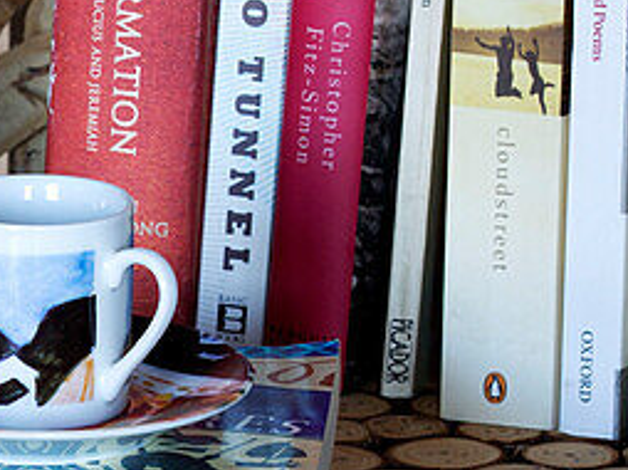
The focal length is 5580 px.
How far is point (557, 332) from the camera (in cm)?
154.5
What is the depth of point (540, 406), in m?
1.55
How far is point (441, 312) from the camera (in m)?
1.57
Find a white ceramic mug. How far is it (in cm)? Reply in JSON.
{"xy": [40, 300], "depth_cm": 144.4}
